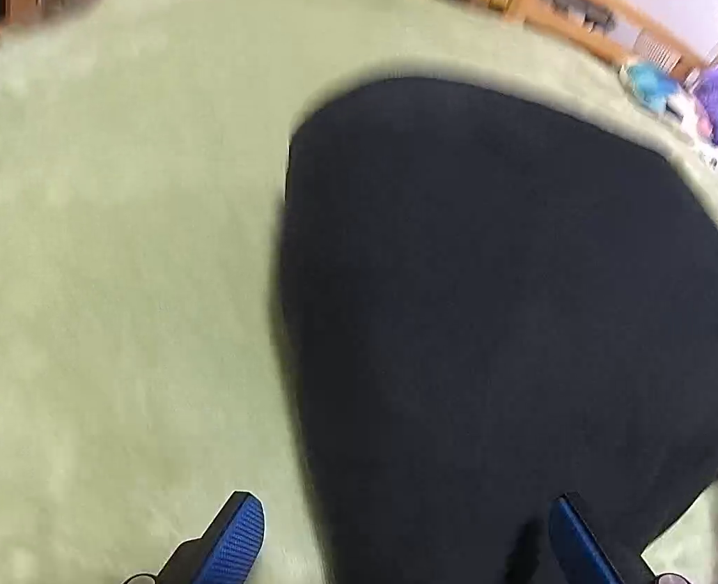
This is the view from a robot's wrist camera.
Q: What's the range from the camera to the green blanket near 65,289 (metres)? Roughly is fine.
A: 0.15 metres.
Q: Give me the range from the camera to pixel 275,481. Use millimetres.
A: 120 millimetres.
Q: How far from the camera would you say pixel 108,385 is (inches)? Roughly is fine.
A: 5 inches.
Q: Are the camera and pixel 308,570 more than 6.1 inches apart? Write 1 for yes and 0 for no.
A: 0
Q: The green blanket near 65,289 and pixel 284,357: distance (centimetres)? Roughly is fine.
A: 10 centimetres.
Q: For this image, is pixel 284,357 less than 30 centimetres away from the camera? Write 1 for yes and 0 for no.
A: 1
